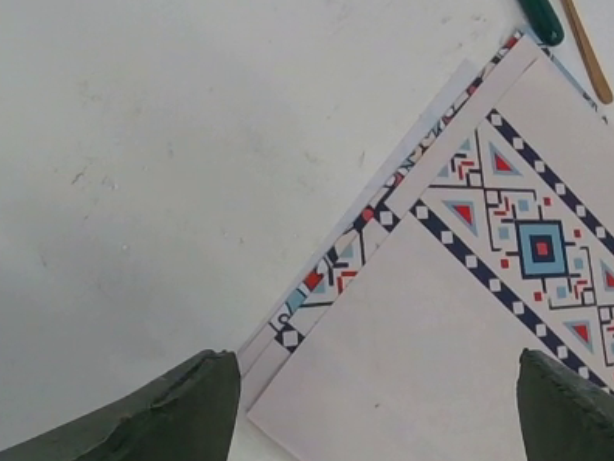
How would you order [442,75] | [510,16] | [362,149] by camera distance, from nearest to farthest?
[362,149] < [442,75] < [510,16]

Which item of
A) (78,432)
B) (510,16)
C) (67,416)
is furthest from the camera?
(510,16)

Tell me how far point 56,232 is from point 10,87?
0.061m

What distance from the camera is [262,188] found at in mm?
284

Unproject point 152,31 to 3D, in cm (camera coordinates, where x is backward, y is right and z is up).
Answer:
(-28.8, -6.7, 8.7)

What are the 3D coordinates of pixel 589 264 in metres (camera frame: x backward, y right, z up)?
(-0.337, 0.164, -0.019)

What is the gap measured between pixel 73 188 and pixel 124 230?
0.025 m

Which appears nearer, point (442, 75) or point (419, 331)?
point (419, 331)

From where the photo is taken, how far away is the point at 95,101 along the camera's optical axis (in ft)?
0.889

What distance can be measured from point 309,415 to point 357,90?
0.162 m

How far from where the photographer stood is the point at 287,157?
0.293 meters

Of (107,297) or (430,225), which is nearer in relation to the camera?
(107,297)

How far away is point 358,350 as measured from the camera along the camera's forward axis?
27.8 centimetres

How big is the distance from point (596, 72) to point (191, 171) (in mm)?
264

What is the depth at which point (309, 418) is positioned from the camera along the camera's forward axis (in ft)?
0.861

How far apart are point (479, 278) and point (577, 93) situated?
0.145 meters

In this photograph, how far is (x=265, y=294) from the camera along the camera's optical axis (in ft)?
0.892

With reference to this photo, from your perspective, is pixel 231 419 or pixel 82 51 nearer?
pixel 231 419

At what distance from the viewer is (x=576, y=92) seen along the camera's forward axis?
367 millimetres

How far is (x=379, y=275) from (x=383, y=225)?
0.083 ft

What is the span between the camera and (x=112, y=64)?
278 millimetres

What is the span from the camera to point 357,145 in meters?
0.307

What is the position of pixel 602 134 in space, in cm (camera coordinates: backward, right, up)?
(-36.6, 18.3, 6.0)
